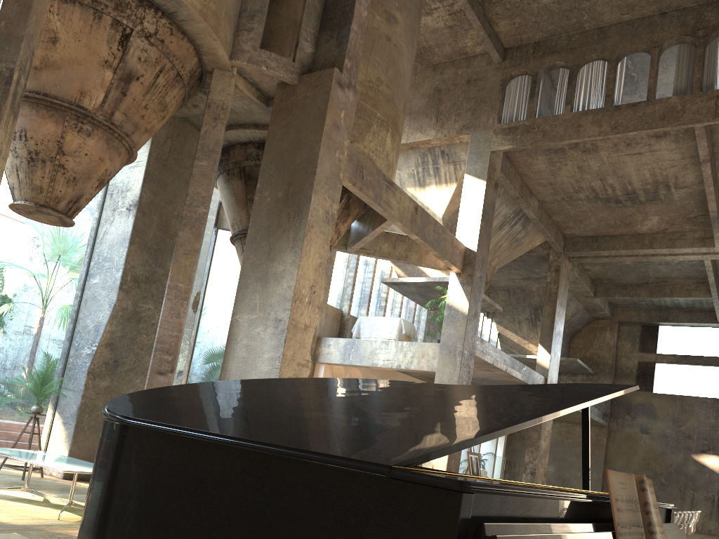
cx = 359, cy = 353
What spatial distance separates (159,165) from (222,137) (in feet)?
6.96

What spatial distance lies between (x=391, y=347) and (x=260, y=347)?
775 cm

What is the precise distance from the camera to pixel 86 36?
7.58 meters

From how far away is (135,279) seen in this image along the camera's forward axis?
10.3m

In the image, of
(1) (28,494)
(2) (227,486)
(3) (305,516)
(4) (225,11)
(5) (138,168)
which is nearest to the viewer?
(3) (305,516)

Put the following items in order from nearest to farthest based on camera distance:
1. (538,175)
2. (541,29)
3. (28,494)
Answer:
1. (28,494)
2. (541,29)
3. (538,175)

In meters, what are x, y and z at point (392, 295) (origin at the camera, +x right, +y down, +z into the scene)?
(3.25, -5.76, 61.46)

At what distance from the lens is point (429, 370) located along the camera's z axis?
15108 mm

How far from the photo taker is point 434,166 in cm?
1665

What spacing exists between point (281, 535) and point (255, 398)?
0.63 meters

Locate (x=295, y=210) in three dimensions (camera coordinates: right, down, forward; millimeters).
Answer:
(-883, -1984, 8573)

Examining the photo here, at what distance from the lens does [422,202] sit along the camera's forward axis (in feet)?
56.8

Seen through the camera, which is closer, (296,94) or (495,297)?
(296,94)

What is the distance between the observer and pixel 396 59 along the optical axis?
11.9 metres

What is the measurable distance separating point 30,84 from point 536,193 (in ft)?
46.3

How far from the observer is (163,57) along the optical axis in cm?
824

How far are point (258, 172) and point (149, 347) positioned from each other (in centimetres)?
372

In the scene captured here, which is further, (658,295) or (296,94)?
(658,295)

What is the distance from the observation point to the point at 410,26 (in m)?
12.3

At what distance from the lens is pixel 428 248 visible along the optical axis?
13.4 meters

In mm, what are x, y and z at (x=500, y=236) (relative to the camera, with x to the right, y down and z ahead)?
(4471, -3691, 19500)

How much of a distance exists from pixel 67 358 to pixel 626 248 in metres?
17.0

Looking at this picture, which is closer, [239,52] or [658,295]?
[239,52]
